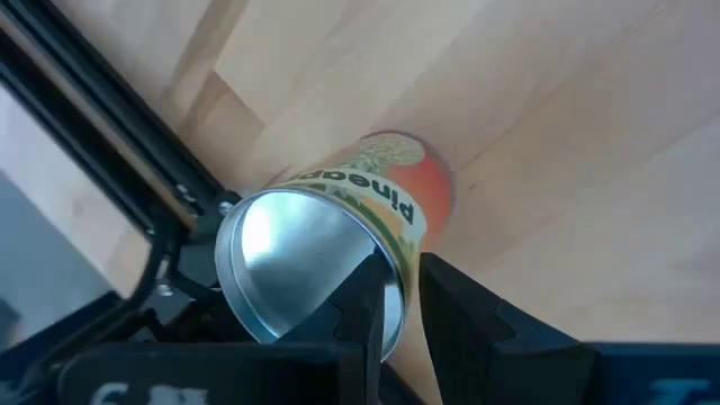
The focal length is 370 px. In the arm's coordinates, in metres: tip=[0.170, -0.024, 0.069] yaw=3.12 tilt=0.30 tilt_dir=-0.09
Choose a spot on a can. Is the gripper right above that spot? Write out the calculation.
Can: pixel (368, 201)
Spot straight below the gripper: (396, 269)
Gap right in the image ≈ -0.008 m
Gap up in the image ≈ 0.021 m
Image right, in the arm's axes = (cos(yaw), sin(yaw)) = (cos(3.12), sin(3.12)) = (-1.000, 0.022)
Image up, in the arm's axes = (-sin(yaw), cos(yaw)) = (-0.022, -1.000)
Move = gap right × image right + gap up × image up = -0.008 × (-1.000, 0.022) + 0.021 × (-0.022, -1.000) = (0.008, -0.021) m
New position = tip + move = (0.170, -0.024) + (0.008, -0.021) = (0.178, -0.045) m
Distance to move = √(0.008² + (-0.021)²) = 0.022 m
Lined up (within 0.02 m)? 0.022 ≥ 0.02, so no
